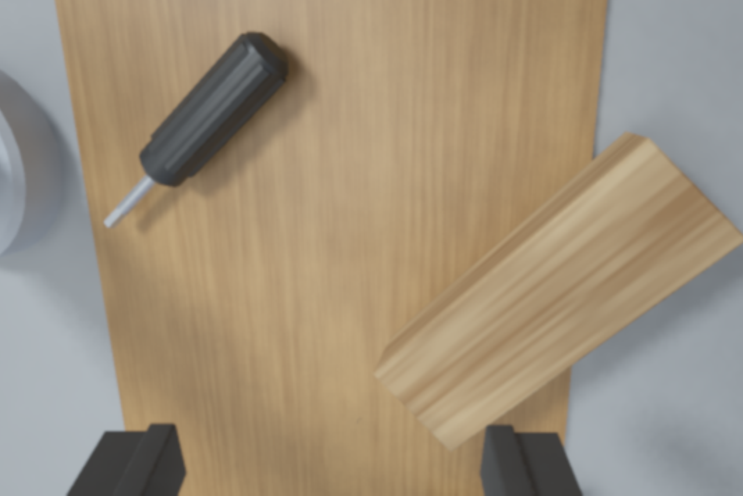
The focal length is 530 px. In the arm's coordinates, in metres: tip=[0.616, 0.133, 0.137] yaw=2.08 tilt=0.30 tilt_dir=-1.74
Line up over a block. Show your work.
Block: pixel (556, 289)
Going straight down, the gripper lands at: (405, 298)
Offset right in the picture ≈ 0.052 m
Offset up in the picture ≈ 0.020 m
Picture right, in the arm's axes = (cos(yaw), sin(yaw)) = (cos(2.08), sin(2.08)) = (-0.487, 0.873)
Picture up, in the arm's axes = (-sin(yaw), cos(yaw)) = (-0.873, -0.487)
Move = offset right * picture right + offset up * picture up = 0.052 * (-0.487, 0.873) + 0.020 * (-0.873, -0.487) = (-0.043, 0.036) m
Target = tip + move = (0.616, 0.133) + (-0.043, 0.036) = (0.573, 0.169) m
Length of the move = sqrt((-0.043)^2 + 0.036^2) = 0.056 m
Lined up before moving (within 0.02 m)? 0.056 >= 0.02, so no
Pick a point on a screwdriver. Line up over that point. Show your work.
Screwdriver: pixel (209, 116)
Going straight down, the gripper lands at: (405, 298)
Offset right in the picture ≈ -0.068 m
Offset up in the picture ≈ 0.070 m
Picture right, in the arm's axes = (cos(yaw), sin(yaw)) = (cos(2.08), sin(2.08)) = (-0.487, 0.873)
Picture up, in the arm's axes = (-sin(yaw), cos(yaw)) = (-0.873, -0.487)
Move = offset right * picture right + offset up * picture up = -0.068 * (-0.487, 0.873) + 0.070 * (-0.873, -0.487) = (-0.028, -0.093) m
Target = tip + move = (0.616, 0.133) + (-0.028, -0.093) = (0.588, 0.040) m
Length of the move = sqrt((-0.028)^2 + (-0.093)^2) = 0.097 m
Lined up before moving (within 0.02 m)? 0.097 >= 0.02, so no
